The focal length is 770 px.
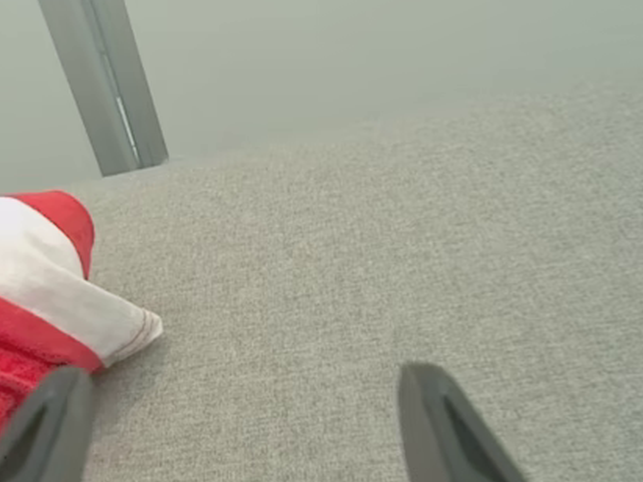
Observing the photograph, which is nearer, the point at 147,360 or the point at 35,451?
the point at 35,451

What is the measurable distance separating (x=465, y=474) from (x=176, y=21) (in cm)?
69.7

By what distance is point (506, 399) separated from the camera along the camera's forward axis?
237 millimetres

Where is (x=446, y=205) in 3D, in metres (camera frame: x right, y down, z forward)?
(0.052, -0.014, 0.342)

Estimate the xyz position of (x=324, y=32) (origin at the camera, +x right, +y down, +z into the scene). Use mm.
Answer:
(1, -190, 741)

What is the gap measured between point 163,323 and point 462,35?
0.540m

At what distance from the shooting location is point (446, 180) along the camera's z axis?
1.188ft

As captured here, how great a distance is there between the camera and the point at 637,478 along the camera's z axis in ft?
0.681

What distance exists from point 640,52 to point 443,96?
0.582 ft

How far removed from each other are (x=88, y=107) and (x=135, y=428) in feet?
1.857

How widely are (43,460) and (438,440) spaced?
0.046 m

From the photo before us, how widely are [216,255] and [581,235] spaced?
0.471 ft

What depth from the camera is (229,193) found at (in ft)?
1.279

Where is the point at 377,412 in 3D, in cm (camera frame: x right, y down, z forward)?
(1.7, 5.3, 23.8)

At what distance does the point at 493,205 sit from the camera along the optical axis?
0.336 m

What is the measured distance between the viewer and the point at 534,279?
0.285 m

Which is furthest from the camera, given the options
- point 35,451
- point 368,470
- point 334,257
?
point 334,257

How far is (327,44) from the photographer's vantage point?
2.449 ft

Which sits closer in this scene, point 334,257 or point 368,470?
point 368,470

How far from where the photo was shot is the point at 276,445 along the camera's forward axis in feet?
0.757

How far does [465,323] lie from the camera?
270mm

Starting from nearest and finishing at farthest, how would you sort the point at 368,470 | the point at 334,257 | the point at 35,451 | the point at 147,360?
the point at 35,451 < the point at 368,470 < the point at 147,360 < the point at 334,257
